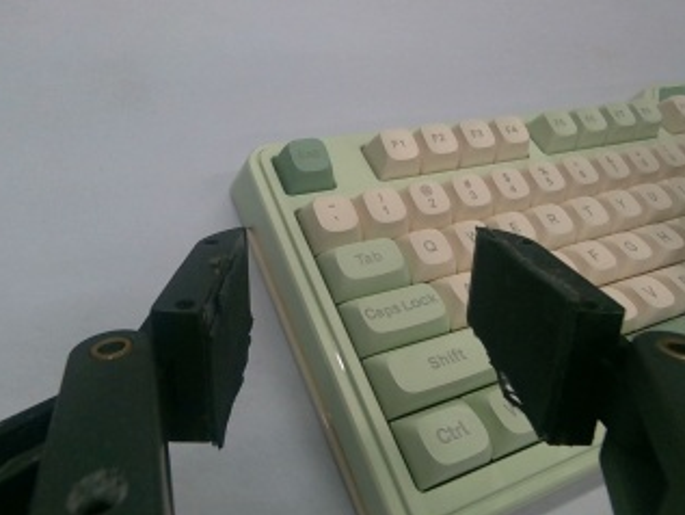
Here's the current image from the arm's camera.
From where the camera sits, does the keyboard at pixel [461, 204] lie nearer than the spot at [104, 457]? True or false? False
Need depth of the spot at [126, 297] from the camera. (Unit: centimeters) 16.0 centimeters
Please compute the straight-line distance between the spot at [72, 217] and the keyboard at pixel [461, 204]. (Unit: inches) 5.9 inches
